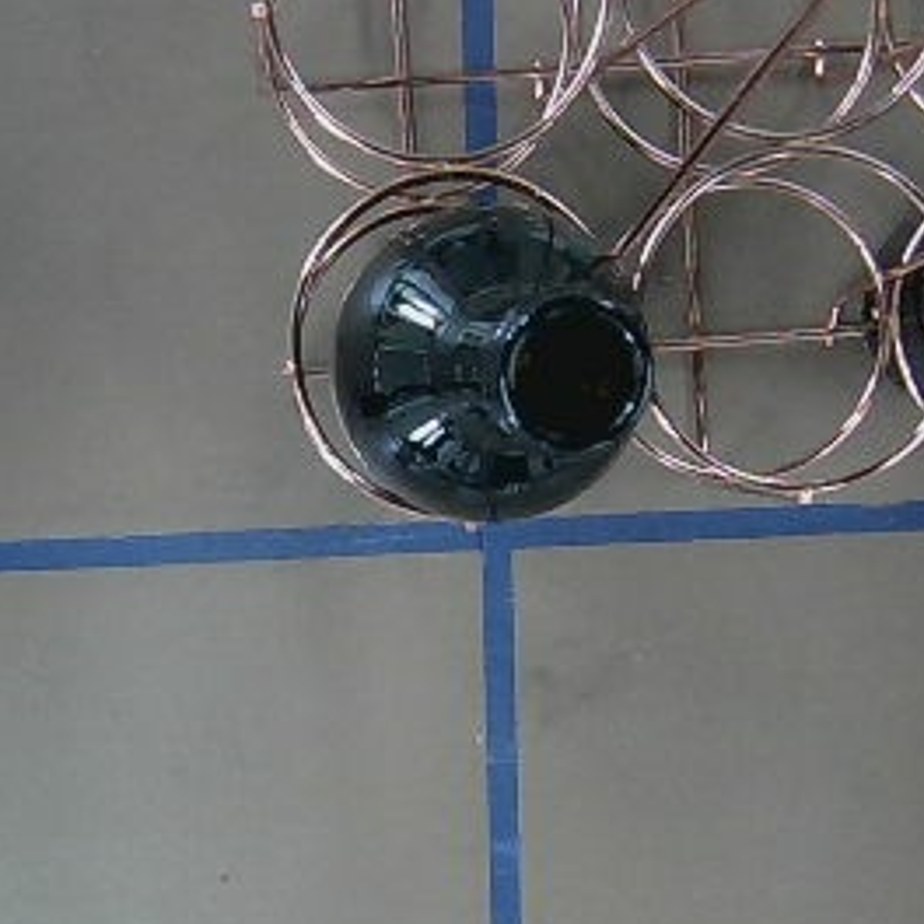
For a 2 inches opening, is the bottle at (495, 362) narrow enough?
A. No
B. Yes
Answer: A.
